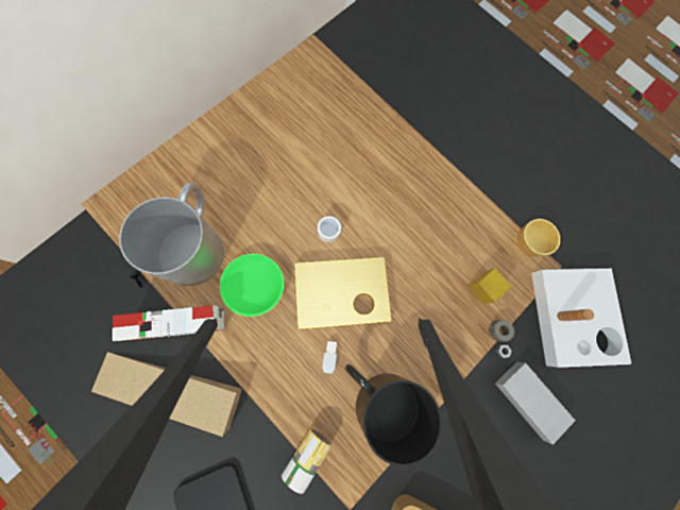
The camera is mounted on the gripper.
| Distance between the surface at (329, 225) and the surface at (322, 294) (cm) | 10.4 |
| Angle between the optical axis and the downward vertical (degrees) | 14 |
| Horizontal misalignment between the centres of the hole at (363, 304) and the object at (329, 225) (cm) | 11.6 |
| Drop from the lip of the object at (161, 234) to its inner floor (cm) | 9.6 |
